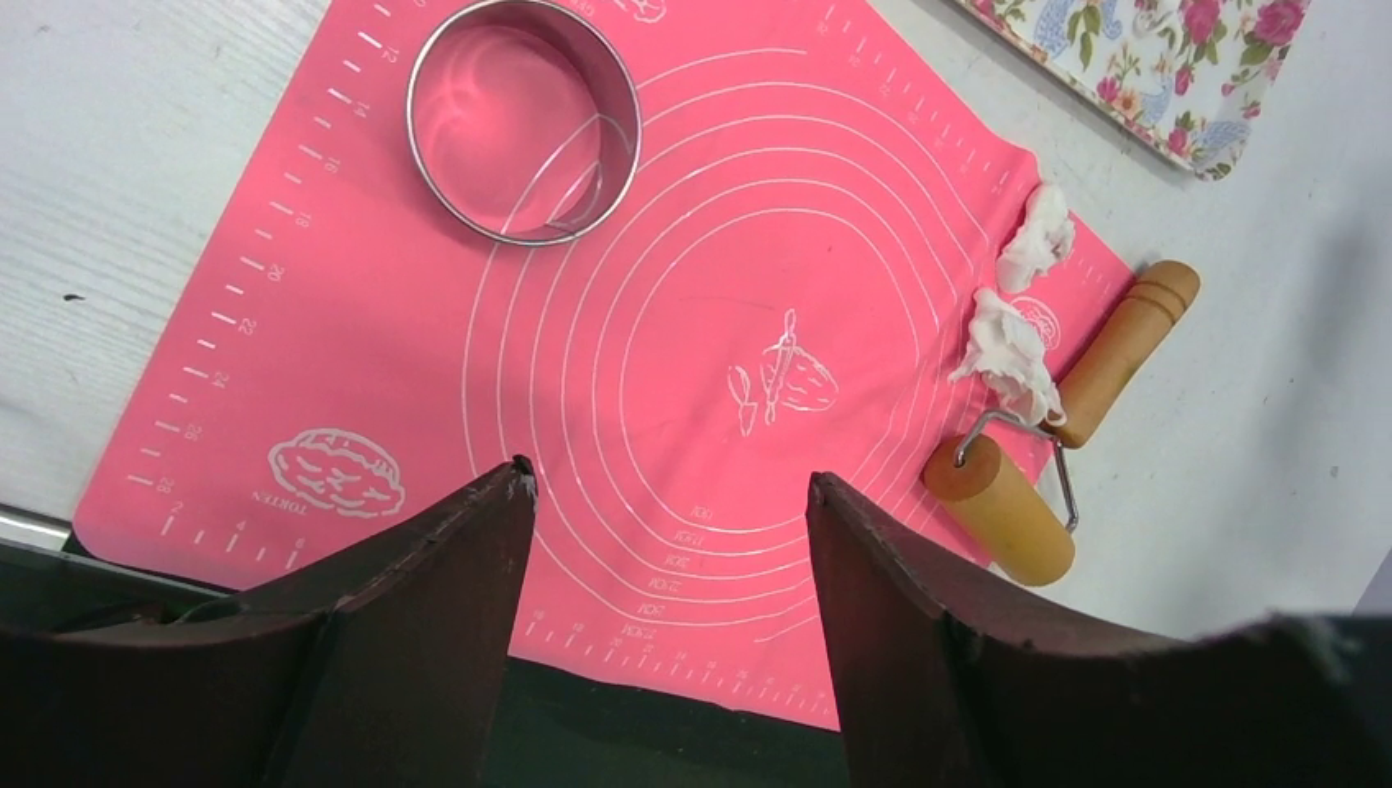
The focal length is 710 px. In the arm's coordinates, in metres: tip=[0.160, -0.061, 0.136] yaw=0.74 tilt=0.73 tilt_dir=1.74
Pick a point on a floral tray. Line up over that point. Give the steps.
Floral tray: at (1172, 61)
Going straight down, the gripper lands at: (528, 357)
Gap right in the image ≈ 0.332 m
Gap up in the image ≈ 0.123 m
Image right, in the arm's axes = (cos(yaw), sin(yaw)) = (cos(0.74), sin(0.74)) = (0.738, 0.674)
Image up, in the arm's axes = (-sin(yaw), cos(yaw)) = (-0.674, 0.738)
Move = gap right · image right + gap up · image up = 0.332 · (0.738, 0.674) + 0.123 · (-0.674, 0.738) = (0.162, 0.315) m
Goal = tip + move = (0.160, -0.061) + (0.162, 0.315) = (0.322, 0.254) m
Distance to move = √(0.162² + 0.315²) = 0.354 m
Lined up already (within 0.02 m)? 0.354 ≥ 0.02, so no
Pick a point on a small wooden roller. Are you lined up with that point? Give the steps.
Small wooden roller: at (989, 496)
Going straight down, the gripper lands at: (528, 357)
Gap right in the image ≈ 0.202 m
Gap up in the image ≈ -0.078 m
Image right, in the arm's axes = (cos(yaw), sin(yaw)) = (cos(0.74), sin(0.74)) = (0.738, 0.674)
Image up, in the arm's axes = (-sin(yaw), cos(yaw)) = (-0.674, 0.738)
Move = gap right · image right + gap up · image up = 0.202 · (0.738, 0.674) + (-0.078) · (-0.674, 0.738) = (0.202, 0.079) m
Goal = tip + move = (0.160, -0.061) + (0.202, 0.079) = (0.362, 0.018) m
Distance to move = √(0.202² + 0.079²) = 0.217 m
Lined up (within 0.02 m)? 0.217 ≥ 0.02, so no
